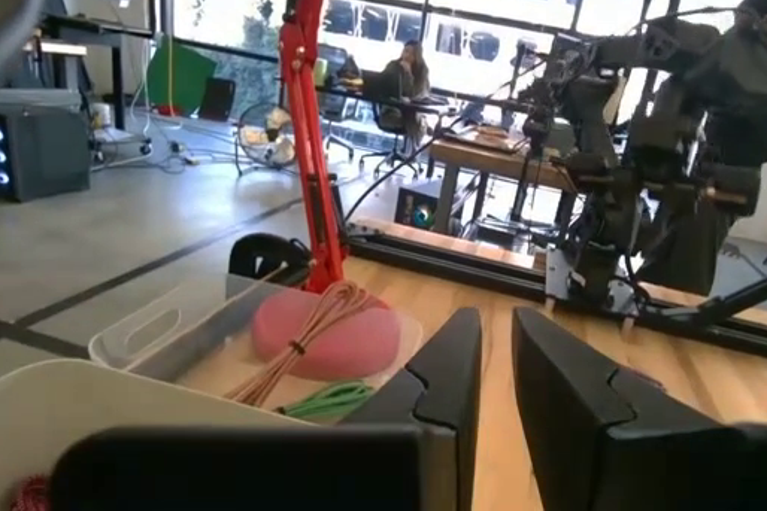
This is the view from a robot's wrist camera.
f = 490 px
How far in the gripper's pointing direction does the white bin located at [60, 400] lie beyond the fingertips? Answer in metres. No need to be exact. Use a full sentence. The remaining forward travel before the fingers are even with the white bin located at [60, 400] is 0.13 metres.
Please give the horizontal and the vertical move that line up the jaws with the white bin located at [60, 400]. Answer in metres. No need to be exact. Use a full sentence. Lining the jaws up with the white bin located at [60, 400] requires a translation of 0.24 metres to the left and 0.12 metres down.
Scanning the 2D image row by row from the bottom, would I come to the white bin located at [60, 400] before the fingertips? Yes.
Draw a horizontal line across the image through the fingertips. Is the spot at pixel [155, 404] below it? Yes.
